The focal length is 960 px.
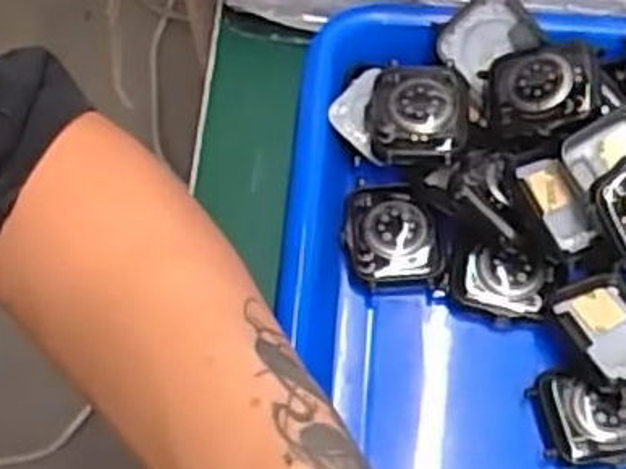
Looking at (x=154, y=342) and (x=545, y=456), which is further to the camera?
(x=545, y=456)

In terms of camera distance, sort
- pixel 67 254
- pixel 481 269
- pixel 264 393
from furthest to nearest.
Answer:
pixel 481 269, pixel 67 254, pixel 264 393

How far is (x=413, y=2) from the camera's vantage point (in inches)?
15.53

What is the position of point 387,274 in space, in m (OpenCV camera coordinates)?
(0.028, 0.015, 0.362)

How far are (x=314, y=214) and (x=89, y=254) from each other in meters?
0.10

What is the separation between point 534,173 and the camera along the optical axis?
0.36 meters

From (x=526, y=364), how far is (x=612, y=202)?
2.58 inches

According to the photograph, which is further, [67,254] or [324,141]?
[324,141]

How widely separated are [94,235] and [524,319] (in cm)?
15.8

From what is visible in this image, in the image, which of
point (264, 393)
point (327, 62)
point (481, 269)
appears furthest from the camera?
point (327, 62)

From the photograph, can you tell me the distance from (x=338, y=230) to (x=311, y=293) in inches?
1.07

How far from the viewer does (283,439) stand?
0.815ft

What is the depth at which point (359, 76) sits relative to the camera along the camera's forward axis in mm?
388

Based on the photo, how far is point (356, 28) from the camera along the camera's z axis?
39.6cm

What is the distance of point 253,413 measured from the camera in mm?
260

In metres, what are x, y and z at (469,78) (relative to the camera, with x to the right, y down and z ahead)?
(0.063, -0.062, 0.389)

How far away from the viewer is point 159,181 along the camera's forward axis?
1.098 ft

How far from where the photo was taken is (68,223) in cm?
32.2

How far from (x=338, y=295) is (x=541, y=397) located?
0.08 meters

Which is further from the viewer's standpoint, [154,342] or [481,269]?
[481,269]

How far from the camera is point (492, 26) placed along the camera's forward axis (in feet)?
1.29

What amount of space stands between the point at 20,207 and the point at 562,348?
0.20 metres

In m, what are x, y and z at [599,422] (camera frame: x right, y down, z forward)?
(0.099, 0.065, 0.329)
